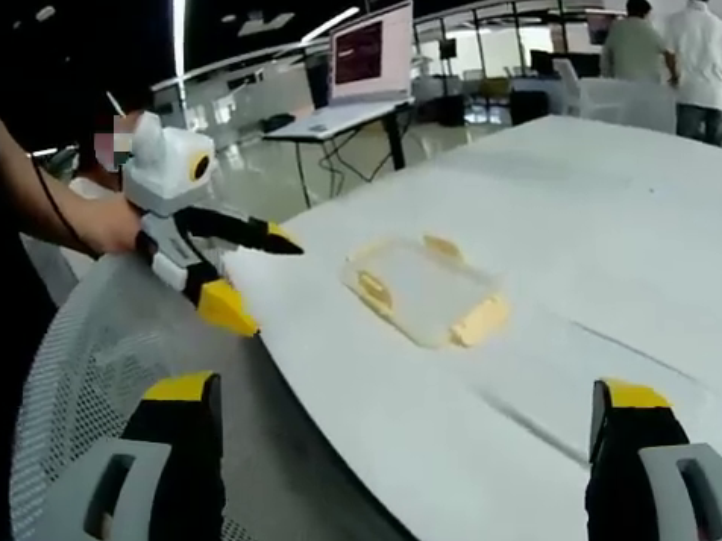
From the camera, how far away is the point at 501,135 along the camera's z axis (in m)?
0.828

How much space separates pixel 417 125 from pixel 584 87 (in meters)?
4.268

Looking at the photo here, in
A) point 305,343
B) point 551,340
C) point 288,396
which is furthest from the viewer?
point 305,343

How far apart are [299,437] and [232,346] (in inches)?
5.60

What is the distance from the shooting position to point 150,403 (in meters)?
0.077

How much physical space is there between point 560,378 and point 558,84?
4493mm

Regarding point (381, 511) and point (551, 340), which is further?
point (551, 340)

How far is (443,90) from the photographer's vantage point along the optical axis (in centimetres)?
462.5

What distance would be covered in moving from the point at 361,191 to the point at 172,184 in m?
0.450

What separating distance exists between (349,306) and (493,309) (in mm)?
150

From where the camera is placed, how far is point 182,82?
429.8cm

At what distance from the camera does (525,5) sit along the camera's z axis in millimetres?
3294

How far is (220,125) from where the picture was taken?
15.272 ft

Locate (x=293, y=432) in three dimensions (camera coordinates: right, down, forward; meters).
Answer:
(-0.060, 0.138, 0.246)

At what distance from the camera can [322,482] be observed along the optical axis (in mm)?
203

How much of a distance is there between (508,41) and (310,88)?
135.09 inches

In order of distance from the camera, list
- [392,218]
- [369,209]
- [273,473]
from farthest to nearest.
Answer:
[369,209] > [392,218] > [273,473]

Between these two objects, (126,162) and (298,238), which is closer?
(126,162)

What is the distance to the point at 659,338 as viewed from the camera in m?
0.186

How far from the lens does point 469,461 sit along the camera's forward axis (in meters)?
0.178

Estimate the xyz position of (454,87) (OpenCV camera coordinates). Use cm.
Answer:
(148.5, -302.3, 451.9)

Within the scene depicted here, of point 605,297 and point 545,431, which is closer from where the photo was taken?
point 545,431

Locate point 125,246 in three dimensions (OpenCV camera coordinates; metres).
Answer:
(-0.207, -0.015, 0.224)
